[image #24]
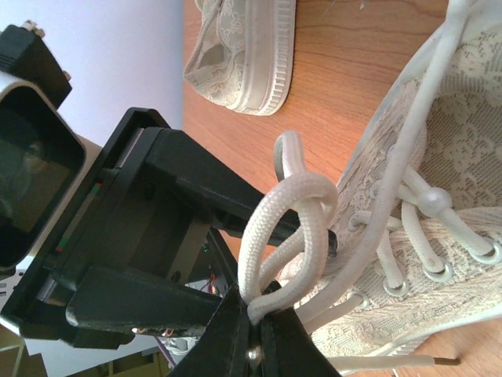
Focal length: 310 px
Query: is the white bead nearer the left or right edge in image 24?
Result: right
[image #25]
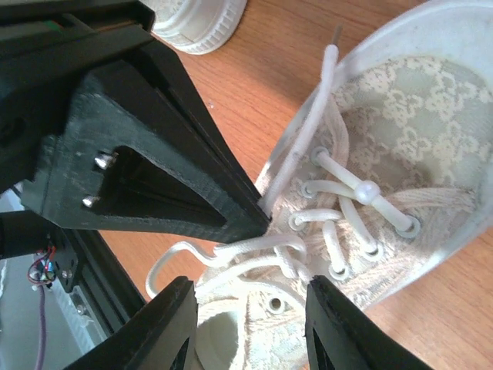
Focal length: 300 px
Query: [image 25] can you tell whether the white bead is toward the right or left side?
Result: right
